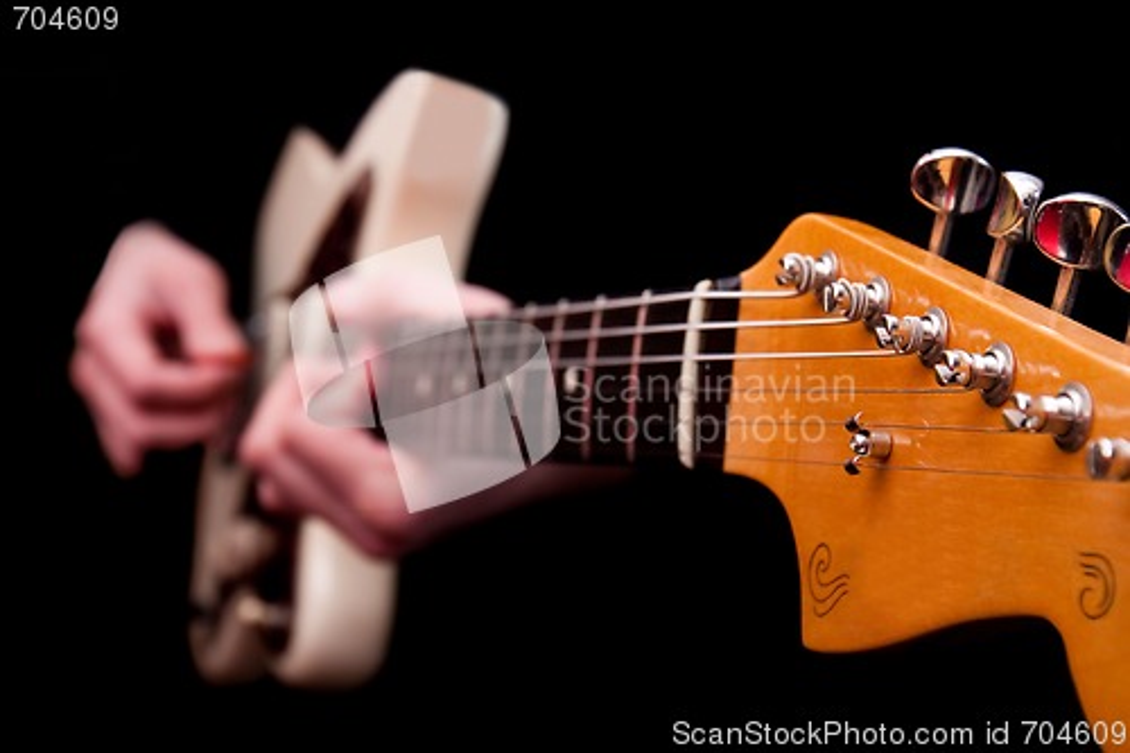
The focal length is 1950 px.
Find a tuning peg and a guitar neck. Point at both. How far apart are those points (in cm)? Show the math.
Tuning peg: at (1011, 218), depth ≈ 54.7 cm
Guitar neck: at (579, 378), depth ≈ 70.7 cm
Difference across the image ≈ 12.8 cm
Depth difference = 70.7 - 54.7 = 16.0 cm
Total distance = √(difference across the image² + depth difference²) = √(12.8² + 16.0²) = 20.5 cm
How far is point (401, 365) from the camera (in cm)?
82.2
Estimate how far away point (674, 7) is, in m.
0.81
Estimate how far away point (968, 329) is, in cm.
53.9
